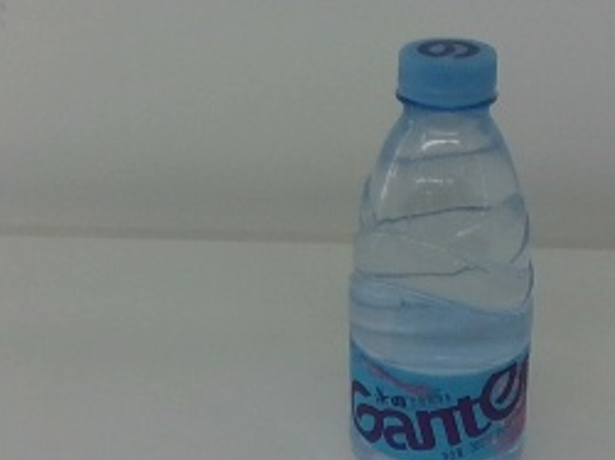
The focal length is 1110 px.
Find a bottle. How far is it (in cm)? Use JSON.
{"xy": [444, 271], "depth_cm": 34.8}
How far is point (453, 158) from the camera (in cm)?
34.0
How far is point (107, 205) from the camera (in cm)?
66.7
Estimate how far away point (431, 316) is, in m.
0.354
